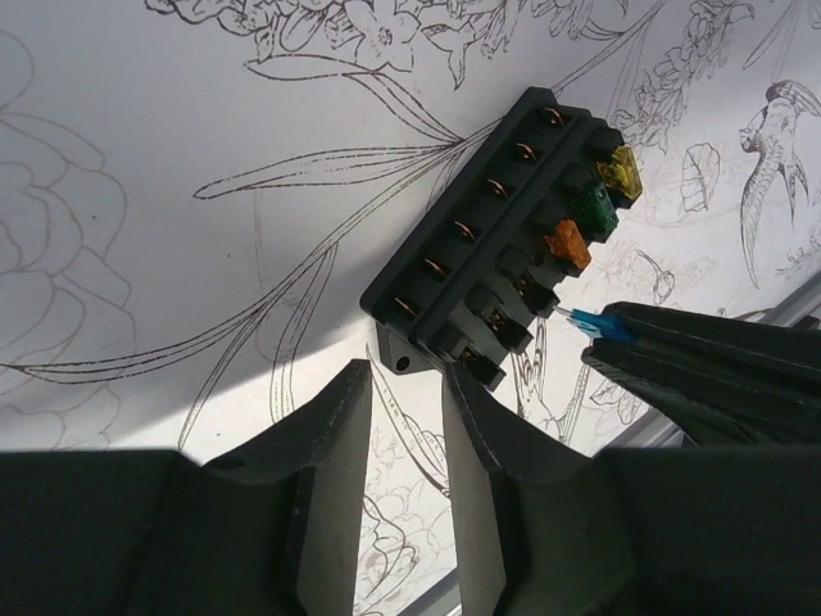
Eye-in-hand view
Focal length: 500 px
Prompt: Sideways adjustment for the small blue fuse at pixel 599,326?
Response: right by 55 millimeters

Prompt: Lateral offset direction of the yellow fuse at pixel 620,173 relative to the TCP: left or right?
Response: right

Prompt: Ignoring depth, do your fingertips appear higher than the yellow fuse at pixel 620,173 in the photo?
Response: nope

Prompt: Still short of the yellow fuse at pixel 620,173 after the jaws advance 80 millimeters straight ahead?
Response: nope

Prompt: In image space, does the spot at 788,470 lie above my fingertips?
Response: nope

